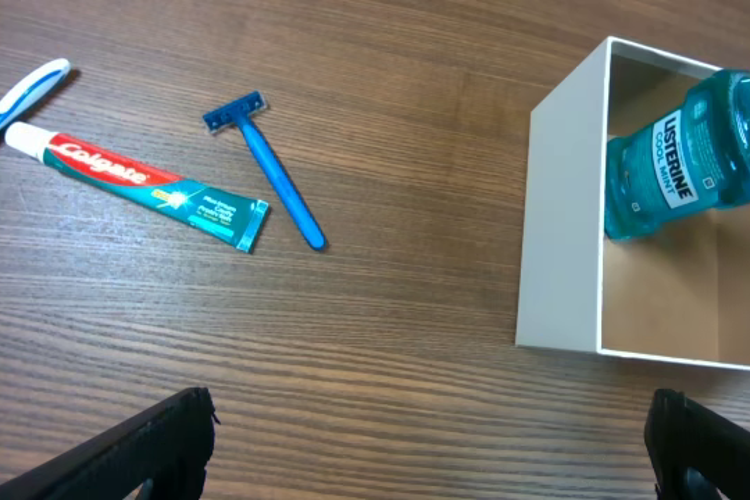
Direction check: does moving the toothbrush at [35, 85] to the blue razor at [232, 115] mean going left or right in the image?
right
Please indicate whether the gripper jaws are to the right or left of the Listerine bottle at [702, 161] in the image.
left
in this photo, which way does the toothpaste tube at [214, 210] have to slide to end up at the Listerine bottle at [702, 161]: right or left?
right
